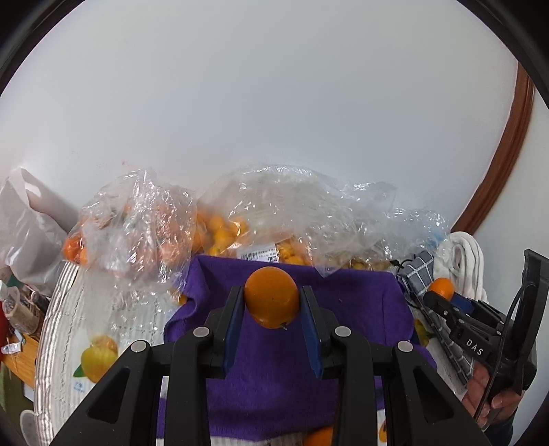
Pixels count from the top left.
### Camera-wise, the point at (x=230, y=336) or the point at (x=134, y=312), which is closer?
The point at (x=230, y=336).

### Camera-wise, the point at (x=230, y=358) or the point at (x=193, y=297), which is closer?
The point at (x=230, y=358).

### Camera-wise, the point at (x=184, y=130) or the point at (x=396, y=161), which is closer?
The point at (x=184, y=130).

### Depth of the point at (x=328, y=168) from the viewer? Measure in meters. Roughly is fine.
0.33 m.

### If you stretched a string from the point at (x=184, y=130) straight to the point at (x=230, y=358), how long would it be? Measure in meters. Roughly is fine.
0.29 m.

